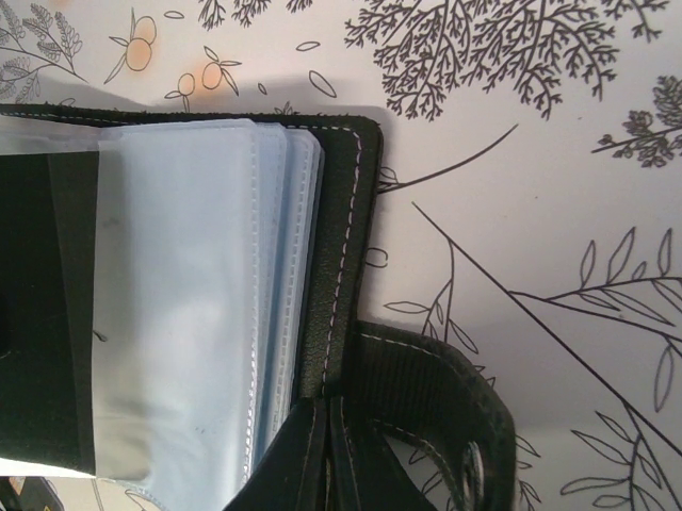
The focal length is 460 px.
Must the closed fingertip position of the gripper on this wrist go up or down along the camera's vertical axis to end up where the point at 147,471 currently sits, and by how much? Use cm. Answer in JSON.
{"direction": "down", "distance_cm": 1.9}

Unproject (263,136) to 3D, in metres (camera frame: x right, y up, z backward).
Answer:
(-0.015, 0.023, -0.089)

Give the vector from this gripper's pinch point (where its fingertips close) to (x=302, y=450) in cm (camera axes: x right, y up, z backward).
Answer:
(-0.5, 0.5, 2.6)

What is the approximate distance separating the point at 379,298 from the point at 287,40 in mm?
61

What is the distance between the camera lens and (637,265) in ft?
0.24

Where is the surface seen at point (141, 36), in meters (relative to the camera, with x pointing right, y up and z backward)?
(-0.056, 0.061, -0.126)

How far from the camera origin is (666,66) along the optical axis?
0.07 m

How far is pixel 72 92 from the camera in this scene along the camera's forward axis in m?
0.14

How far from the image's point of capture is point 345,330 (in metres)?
0.09

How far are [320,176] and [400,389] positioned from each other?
0.146 feet

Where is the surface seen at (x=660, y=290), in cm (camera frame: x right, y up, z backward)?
(4.9, -0.5, -7.1)

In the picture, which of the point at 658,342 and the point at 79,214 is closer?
the point at 658,342

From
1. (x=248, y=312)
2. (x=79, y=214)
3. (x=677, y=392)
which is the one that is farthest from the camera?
(x=79, y=214)

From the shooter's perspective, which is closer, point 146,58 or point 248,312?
point 248,312

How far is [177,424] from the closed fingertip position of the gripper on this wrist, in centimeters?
3.8

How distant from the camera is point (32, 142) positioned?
0.12 metres

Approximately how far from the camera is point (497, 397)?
0.08 m

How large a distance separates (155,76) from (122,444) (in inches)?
3.87

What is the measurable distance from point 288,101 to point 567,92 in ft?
0.18

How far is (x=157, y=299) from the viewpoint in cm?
10.5

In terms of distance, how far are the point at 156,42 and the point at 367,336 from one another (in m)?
0.10

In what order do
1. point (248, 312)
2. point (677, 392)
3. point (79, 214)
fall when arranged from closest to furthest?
point (677, 392) → point (248, 312) → point (79, 214)

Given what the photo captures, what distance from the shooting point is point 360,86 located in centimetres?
9.4

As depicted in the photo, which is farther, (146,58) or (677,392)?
(146,58)

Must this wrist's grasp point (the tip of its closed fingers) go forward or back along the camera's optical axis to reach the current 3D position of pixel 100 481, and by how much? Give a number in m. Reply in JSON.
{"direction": "forward", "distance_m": 0.044}

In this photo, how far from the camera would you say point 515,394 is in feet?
0.27

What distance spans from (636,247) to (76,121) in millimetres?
136
